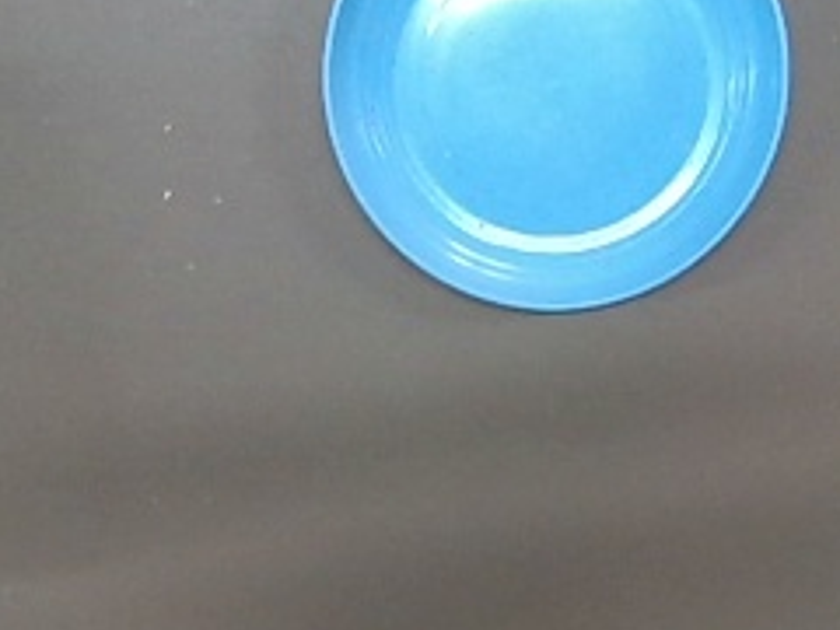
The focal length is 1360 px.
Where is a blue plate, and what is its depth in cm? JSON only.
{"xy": [554, 54], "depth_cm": 59.2}
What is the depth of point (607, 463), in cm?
63.3
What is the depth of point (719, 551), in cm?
64.0
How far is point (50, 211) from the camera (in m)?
0.614
